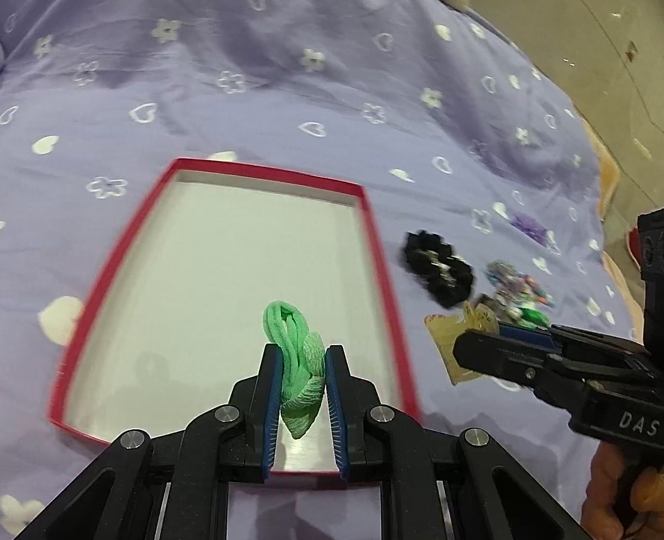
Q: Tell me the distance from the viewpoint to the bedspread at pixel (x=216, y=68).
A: ~0.374 m
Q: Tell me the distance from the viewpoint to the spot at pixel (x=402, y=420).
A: ~0.078 m
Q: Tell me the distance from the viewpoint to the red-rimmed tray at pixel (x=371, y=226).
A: ~0.299 m
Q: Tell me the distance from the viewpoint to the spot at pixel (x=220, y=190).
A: ~0.311 m
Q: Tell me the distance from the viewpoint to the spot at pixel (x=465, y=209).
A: ~0.431 m
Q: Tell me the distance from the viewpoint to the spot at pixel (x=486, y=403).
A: ~0.223 m
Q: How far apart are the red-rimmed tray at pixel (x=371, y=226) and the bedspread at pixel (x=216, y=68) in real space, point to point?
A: ~0.337 m
